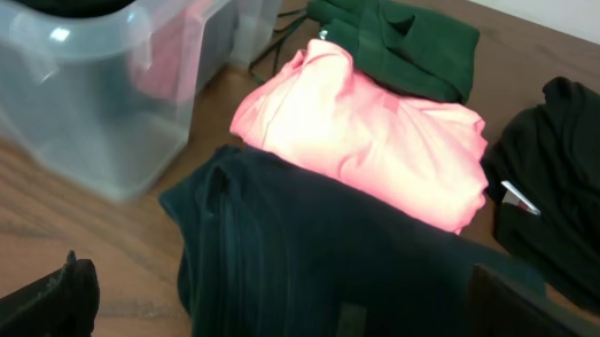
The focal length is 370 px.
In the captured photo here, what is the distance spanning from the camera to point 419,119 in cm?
27.8

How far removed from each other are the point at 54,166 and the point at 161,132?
0.237ft

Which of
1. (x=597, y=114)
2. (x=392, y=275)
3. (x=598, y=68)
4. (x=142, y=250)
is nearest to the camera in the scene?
(x=392, y=275)

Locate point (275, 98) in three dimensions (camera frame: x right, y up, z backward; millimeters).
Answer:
(-17, 50, -264)

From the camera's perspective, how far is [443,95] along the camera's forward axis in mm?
300

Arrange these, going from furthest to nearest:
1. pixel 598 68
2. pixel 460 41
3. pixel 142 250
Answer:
pixel 598 68 > pixel 460 41 > pixel 142 250

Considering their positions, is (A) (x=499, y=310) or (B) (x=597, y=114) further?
(B) (x=597, y=114)

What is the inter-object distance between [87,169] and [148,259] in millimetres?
71

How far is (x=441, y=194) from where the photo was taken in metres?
0.235

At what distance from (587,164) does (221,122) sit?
0.262 m

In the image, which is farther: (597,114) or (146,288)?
(597,114)

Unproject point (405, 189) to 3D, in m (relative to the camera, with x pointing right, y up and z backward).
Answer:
(0.066, -0.013, -0.237)

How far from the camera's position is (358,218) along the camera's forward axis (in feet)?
0.668

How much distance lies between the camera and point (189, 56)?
226mm

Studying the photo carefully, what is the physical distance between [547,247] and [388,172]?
0.393ft

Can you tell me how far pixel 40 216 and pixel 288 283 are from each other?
6.14 inches

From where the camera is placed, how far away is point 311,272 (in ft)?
0.577

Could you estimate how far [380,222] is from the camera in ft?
0.675

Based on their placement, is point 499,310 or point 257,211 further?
point 257,211

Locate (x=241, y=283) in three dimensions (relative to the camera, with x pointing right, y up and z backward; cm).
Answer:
(-2.7, -5.3, -17.3)

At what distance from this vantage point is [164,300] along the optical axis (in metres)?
0.196

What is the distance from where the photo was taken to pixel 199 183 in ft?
0.671

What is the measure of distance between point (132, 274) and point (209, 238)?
5.6 centimetres
